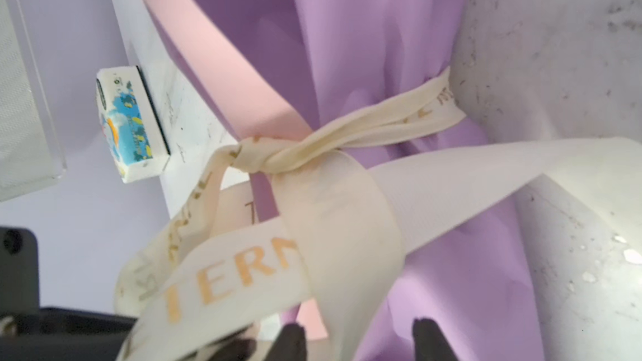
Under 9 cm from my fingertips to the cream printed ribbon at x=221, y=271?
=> yes
